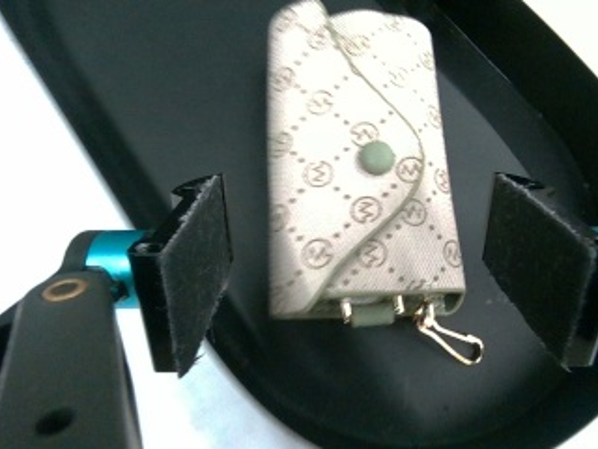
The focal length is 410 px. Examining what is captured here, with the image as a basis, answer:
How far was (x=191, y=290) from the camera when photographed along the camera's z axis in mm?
83

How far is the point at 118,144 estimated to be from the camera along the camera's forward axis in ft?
0.508

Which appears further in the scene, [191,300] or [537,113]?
[537,113]

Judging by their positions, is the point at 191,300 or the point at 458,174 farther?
the point at 458,174

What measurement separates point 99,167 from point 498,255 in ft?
0.440

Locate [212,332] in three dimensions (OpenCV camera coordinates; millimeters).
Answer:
(-28, 35, 133)

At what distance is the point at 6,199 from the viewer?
5.93 inches

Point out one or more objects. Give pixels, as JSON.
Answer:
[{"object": "beige key pouch", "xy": [363, 173]}]

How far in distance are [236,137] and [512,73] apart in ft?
0.363

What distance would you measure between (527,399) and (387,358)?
1.82 inches

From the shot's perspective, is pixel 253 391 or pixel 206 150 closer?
pixel 253 391

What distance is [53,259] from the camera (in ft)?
0.471

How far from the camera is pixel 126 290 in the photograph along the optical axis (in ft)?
0.260

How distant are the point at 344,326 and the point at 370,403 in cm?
2.5

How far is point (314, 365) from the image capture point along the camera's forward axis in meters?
0.130

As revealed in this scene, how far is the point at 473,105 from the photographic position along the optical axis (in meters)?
0.157

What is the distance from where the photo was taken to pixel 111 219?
14.8cm

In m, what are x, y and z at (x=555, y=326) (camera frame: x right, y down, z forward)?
(0.051, 0.020, 0.077)
